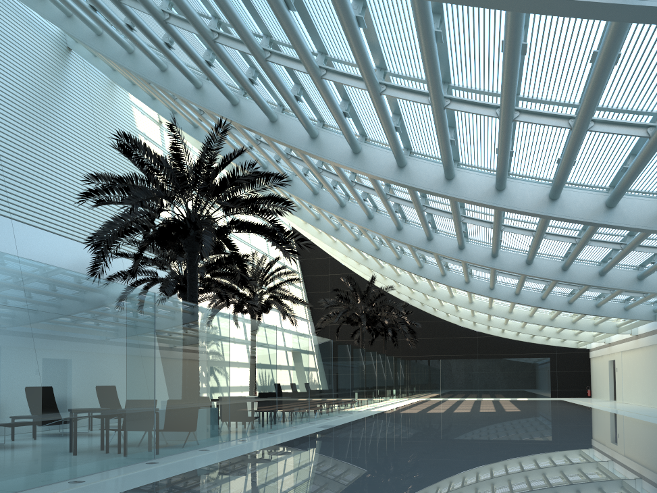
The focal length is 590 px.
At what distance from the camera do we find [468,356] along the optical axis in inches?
1586

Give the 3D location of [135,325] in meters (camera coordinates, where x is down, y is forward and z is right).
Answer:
(1.18, 8.78, -2.90)

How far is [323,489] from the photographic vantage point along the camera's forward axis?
638 centimetres

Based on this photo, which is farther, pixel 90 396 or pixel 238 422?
pixel 238 422

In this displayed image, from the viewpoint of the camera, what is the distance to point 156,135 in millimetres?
27277

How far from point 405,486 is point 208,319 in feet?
19.0

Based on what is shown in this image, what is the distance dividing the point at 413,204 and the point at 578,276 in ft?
17.3

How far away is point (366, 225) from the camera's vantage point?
18127 mm

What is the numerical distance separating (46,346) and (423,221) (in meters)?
10.5

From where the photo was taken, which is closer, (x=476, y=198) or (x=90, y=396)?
(x=90, y=396)

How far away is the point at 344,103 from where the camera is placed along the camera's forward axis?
1076 centimetres

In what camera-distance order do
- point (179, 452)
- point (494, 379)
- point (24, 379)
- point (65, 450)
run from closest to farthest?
point (24, 379)
point (65, 450)
point (179, 452)
point (494, 379)

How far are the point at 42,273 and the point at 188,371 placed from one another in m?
3.72

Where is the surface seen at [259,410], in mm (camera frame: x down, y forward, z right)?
(3746, 13182, -1597)

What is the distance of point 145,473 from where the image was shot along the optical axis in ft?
25.0

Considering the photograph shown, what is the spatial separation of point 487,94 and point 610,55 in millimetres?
2389

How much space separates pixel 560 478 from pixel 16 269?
6.96 metres

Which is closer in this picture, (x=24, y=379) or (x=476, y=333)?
(x=24, y=379)

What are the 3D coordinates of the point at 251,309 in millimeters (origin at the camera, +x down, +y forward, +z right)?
(2651, 24820, -3251)

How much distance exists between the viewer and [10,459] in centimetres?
615

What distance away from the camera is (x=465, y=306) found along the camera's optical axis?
28.7m

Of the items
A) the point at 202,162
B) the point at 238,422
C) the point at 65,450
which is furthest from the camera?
the point at 202,162

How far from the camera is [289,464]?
841 cm
